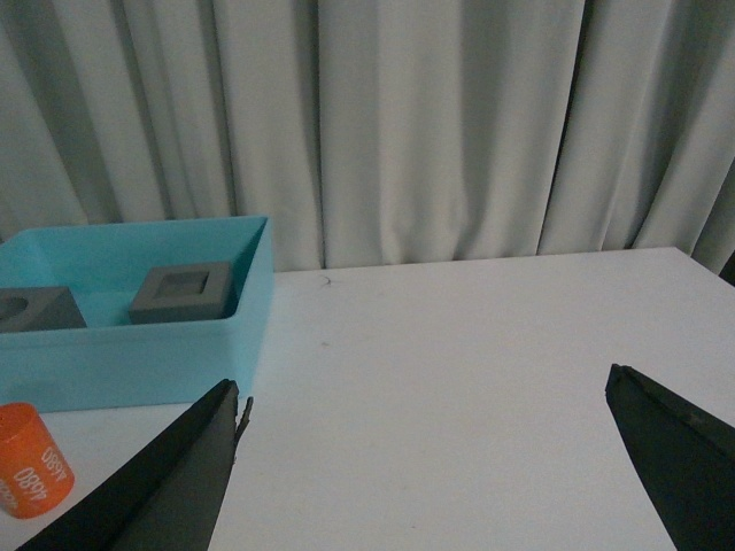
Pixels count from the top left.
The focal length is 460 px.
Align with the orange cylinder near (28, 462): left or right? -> Confirmed: left.
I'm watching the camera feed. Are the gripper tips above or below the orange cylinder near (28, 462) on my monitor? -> The gripper tips appear above the orange cylinder near (28, 462) in the photo.
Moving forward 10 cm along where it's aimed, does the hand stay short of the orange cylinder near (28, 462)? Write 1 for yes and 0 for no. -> 1
